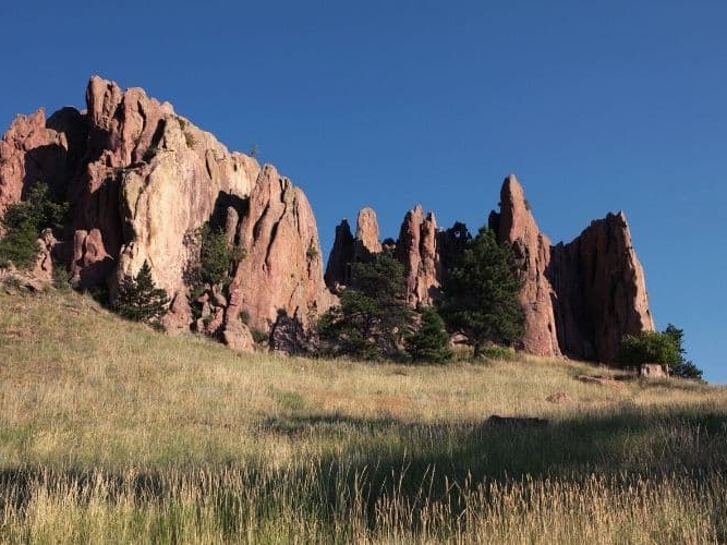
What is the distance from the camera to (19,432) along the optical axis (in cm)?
1120

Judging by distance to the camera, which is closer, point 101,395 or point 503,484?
point 503,484

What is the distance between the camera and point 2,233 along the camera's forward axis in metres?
48.9

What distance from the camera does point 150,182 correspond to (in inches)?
1901

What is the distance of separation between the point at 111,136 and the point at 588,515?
57217 mm

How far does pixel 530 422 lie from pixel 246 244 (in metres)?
44.3

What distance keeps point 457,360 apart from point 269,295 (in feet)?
59.7

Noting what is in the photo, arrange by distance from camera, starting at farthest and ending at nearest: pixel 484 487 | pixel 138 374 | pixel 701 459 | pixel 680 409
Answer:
pixel 138 374
pixel 680 409
pixel 701 459
pixel 484 487

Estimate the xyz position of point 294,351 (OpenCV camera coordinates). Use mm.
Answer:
(-5817, 6684, 49993)

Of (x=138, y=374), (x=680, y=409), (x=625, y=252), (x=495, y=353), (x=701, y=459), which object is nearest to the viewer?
(x=701, y=459)

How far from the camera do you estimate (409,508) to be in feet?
19.4

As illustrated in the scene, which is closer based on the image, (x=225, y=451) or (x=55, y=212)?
(x=225, y=451)

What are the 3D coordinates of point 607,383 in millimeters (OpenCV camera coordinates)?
(12494, 5676, 31117)

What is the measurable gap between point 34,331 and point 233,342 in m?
15.9

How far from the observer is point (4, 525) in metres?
5.51

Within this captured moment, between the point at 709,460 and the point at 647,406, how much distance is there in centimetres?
975

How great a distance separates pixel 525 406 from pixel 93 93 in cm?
5465

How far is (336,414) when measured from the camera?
16529mm

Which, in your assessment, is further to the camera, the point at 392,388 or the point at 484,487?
the point at 392,388

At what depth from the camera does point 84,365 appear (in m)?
21.6

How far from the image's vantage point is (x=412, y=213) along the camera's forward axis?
7728cm

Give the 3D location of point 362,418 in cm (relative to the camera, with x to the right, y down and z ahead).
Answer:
(-3, 381, 1558)

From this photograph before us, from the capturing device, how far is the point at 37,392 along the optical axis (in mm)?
16076
